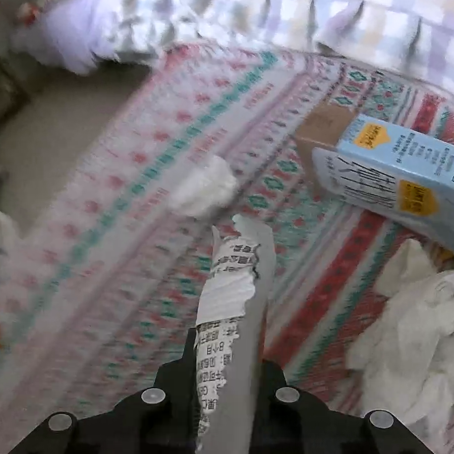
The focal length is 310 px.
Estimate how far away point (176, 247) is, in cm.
19.5
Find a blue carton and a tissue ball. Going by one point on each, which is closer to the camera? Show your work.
Blue carton: pixel (416, 178), depth ~ 11.0 cm
Tissue ball: pixel (205, 190), depth ~ 18.5 cm
Compare the depths: 11.0 < 18.5
Closer to the camera: blue carton
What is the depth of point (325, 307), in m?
0.154
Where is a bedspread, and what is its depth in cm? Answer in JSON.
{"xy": [129, 158], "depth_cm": 24.8}
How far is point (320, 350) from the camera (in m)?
0.145
